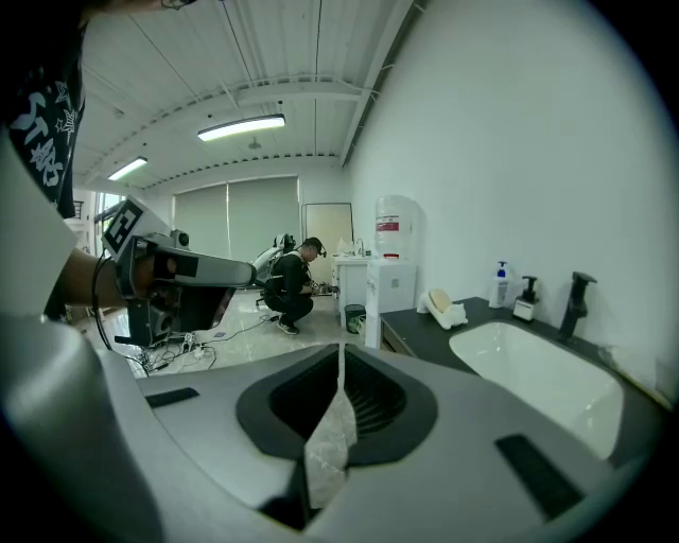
Between the small bin at [354, 316] and the spot at [415, 269], the one that lies farther from the camera is the small bin at [354, 316].
The distance from the camera to the spot at [241, 184] is 3.10 meters.
In this image, the depth of the bench at [425, 331] is roughly 0.38 meters.
Straight-line distance, the person at [290, 282] to the white soap dish at [454, 316]: 1.48 meters.
From the lens, the white soap dish at [454, 316] is about 0.37 meters away.
The estimated depth of the person at [290, 282] from the camera is 1.60 meters.
